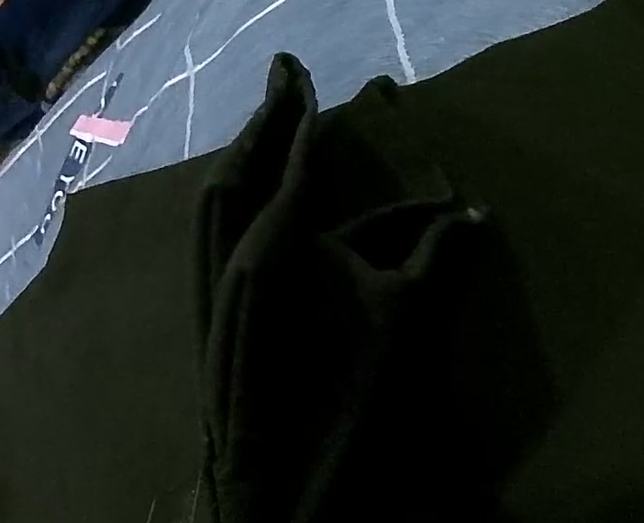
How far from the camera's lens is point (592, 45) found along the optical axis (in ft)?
0.424

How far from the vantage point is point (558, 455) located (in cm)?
10.6

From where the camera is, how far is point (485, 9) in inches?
6.79

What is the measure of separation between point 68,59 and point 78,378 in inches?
13.20

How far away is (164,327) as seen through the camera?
211 millimetres

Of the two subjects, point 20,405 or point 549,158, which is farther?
point 20,405

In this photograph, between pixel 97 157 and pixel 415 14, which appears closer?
pixel 415 14

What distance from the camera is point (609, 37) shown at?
0.127 m

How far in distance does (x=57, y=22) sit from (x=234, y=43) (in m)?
0.245

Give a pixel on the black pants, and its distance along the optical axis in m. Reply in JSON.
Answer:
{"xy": [351, 317], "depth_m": 0.089}

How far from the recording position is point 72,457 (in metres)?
0.227

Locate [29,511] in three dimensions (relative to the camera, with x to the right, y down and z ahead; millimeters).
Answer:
(-146, 125, 240)

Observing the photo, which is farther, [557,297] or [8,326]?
[8,326]

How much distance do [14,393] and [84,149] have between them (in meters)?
0.190

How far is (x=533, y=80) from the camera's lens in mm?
139

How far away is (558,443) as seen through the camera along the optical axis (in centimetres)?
10.7

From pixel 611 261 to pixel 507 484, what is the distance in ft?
0.172

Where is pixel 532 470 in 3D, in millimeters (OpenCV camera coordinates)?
(45, 43, 108)
